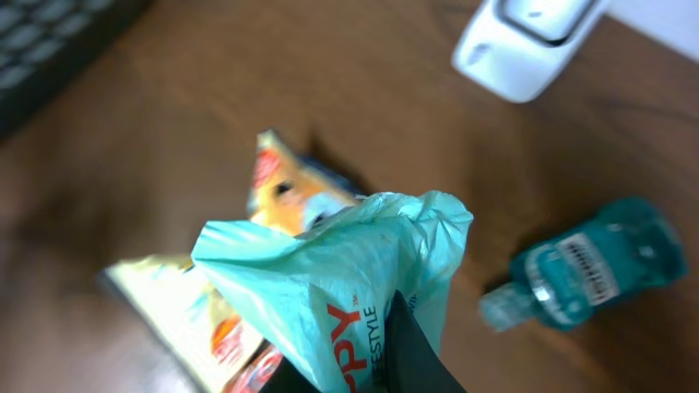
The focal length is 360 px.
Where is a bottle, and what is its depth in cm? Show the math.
Location: (615, 257)
Opposite edges: (483, 316), (672, 228)
Apparent span = sqrt((672 - 483)**2 + (316 - 228)**2) = 208 px
True span ~ 18.6 cm
Distance = focal length * true span / apparent span = 360 * 18.6 / 208 = 32.2 cm
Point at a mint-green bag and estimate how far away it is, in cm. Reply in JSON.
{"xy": [309, 284], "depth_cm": 6.8}
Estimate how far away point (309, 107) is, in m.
0.366
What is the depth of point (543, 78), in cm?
31.1
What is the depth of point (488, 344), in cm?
31.7
